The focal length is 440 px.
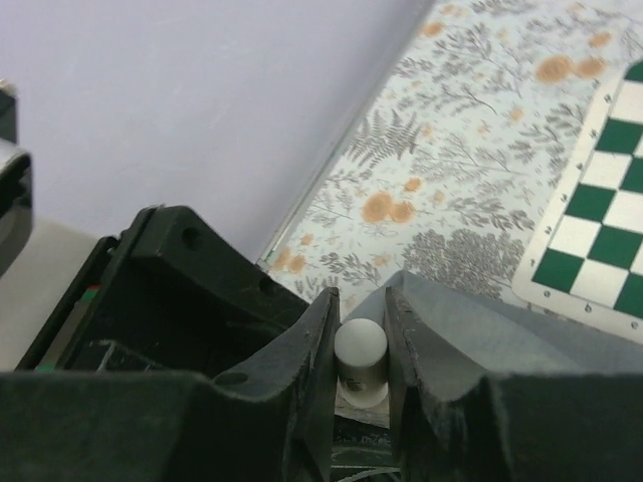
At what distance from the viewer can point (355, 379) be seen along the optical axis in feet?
0.405

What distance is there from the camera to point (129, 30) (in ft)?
1.734

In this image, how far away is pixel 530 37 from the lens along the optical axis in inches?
20.53

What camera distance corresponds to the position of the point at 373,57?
0.727 meters

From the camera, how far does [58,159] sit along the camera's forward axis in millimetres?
536

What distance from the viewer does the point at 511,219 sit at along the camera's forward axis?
440mm

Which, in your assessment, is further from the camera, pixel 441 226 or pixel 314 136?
pixel 314 136

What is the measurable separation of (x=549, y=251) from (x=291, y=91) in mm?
452

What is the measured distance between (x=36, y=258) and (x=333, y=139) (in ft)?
2.005

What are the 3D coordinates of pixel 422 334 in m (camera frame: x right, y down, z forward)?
(0.023, 0.021, 0.097)

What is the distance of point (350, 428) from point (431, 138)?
0.477m

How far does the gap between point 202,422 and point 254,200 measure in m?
0.688

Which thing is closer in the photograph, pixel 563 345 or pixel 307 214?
pixel 563 345

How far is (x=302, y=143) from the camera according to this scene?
2.371 ft

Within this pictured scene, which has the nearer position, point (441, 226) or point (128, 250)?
point (128, 250)

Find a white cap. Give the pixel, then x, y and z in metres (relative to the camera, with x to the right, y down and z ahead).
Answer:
(362, 353), at (0.011, 0.031, 0.120)

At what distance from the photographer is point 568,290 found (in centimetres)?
37.6

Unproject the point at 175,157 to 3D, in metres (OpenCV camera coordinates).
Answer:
(-0.197, -0.114, 0.612)
